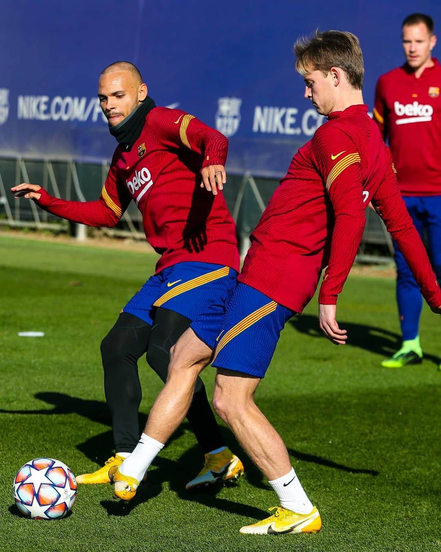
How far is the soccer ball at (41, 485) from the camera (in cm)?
760.2
